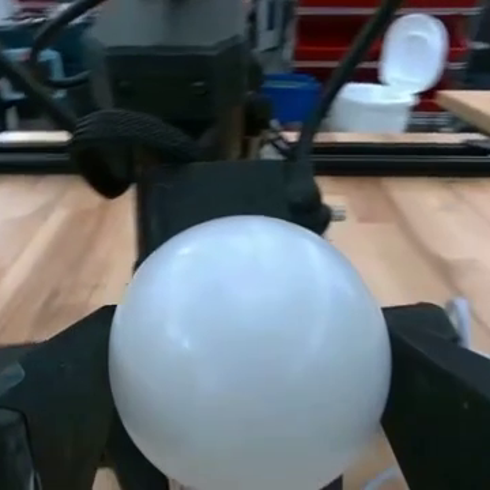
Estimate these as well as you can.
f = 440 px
### How far apart are the fingertips and the lightbulb? Measure in centimetres. Roughly is fine. Digits only.
4

